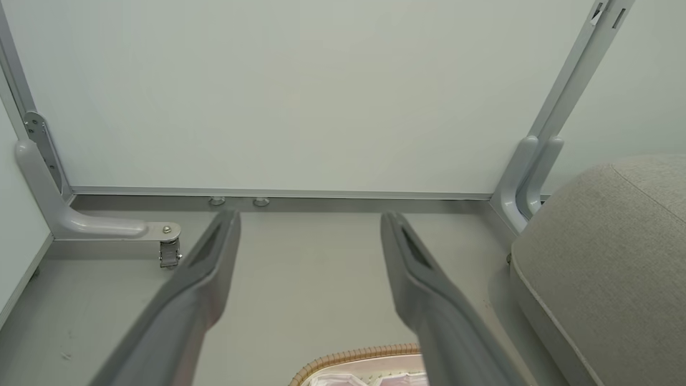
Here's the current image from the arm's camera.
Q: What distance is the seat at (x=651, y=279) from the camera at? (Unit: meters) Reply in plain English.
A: The seat at (x=651, y=279) has a depth from the camera of 0.441 meters.
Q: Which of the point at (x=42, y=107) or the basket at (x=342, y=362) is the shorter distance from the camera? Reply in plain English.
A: From the camera's viewpoint, the closer of the point at (x=42, y=107) and the basket at (x=342, y=362) is the basket at (x=342, y=362).
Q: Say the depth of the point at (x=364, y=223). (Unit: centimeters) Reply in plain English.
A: The point at (x=364, y=223) has a depth from the camera of 87.9 centimeters.
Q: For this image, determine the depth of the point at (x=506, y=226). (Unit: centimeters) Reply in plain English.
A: Measured from the camera, the point at (x=506, y=226) is 92.3 centimeters away.
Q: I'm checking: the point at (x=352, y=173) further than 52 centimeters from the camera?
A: Yep.
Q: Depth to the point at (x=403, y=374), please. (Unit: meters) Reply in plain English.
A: Measured from the camera, the point at (x=403, y=374) is 0.458 meters away.
